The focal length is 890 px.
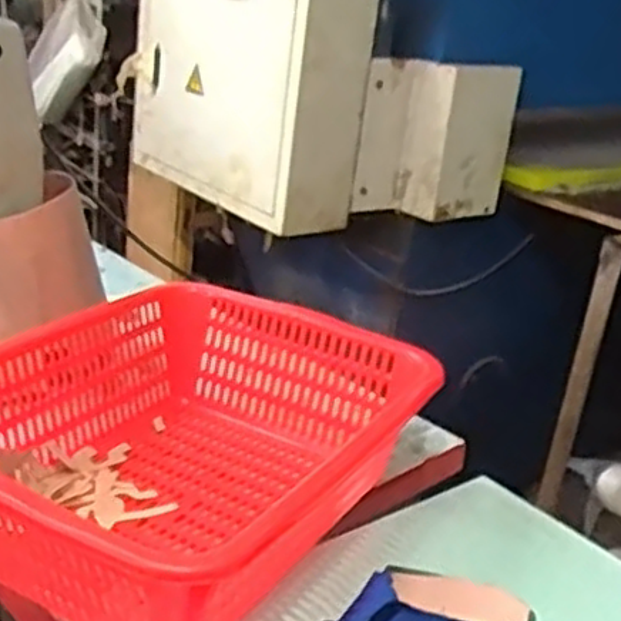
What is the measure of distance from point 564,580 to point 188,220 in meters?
1.184

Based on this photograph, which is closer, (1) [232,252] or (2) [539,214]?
(2) [539,214]

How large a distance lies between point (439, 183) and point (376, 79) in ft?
0.632

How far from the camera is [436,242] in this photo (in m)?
1.511

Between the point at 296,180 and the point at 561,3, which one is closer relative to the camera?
the point at 296,180

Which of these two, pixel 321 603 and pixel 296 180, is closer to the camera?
pixel 321 603

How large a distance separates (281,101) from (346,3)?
165 mm

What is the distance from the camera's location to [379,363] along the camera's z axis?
881 mm

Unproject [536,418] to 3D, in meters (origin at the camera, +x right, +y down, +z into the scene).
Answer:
(0.450, 0.215, 1.795)

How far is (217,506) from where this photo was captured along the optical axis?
31.80 inches

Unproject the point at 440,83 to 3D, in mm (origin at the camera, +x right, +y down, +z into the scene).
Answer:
(201, -351, 1387)

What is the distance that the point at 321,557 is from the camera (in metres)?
0.760

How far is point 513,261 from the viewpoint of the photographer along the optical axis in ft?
5.272

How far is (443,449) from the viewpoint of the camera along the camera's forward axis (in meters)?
0.950

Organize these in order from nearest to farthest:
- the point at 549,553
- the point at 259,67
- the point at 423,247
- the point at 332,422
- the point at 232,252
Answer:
the point at 549,553 < the point at 332,422 < the point at 259,67 < the point at 423,247 < the point at 232,252

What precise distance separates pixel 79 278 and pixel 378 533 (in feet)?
1.407

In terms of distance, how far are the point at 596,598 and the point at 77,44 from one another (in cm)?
218.0

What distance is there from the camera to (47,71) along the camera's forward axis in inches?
99.27

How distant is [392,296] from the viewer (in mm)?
1558

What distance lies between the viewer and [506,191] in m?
1.503

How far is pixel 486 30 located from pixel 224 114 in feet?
1.494

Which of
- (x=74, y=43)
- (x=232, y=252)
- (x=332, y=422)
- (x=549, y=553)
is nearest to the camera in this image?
(x=549, y=553)

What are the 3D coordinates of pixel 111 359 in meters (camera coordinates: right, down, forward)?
(-0.201, 0.050, 0.892)
